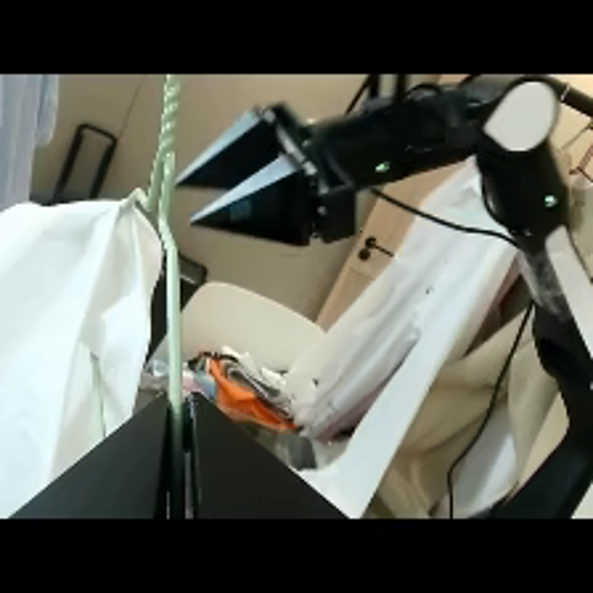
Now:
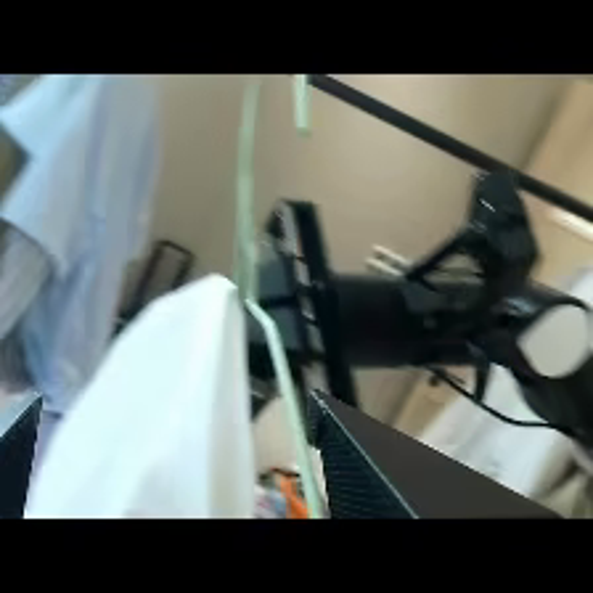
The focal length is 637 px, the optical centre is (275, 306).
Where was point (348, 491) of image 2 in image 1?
on the gripper
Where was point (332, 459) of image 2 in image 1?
on the gripper
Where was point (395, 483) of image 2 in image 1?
on the gripper
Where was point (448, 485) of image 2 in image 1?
on the gripper
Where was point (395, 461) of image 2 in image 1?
on the gripper
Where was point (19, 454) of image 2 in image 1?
on the gripper
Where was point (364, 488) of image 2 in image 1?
on the gripper
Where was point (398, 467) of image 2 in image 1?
on the gripper
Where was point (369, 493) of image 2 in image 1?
on the gripper
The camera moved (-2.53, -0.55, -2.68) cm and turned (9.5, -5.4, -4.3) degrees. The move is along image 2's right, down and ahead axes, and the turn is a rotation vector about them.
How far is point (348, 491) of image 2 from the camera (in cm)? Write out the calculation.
Same point in image 1: it moves with the camera, so can't triangulate
Depth by eye ≈ 14.0 cm
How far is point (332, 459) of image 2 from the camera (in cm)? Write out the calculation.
Same point in image 1: it moves with the camera, so can't triangulate
Depth by eye ≈ 14.9 cm
